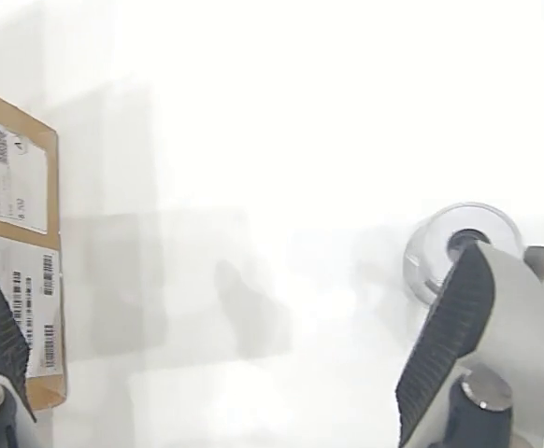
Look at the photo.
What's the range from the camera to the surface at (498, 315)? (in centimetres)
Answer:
8.5 cm
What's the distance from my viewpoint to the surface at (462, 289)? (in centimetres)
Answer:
9.8 cm
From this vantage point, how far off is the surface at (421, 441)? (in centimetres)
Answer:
7.9 cm
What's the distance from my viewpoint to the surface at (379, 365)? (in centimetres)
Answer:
28.2 cm
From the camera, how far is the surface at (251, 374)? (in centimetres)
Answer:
30.3 cm
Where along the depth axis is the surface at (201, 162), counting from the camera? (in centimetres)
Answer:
34.3 cm
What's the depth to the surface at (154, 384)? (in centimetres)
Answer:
32.2 cm
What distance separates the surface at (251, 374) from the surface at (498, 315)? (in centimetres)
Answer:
24.2 cm
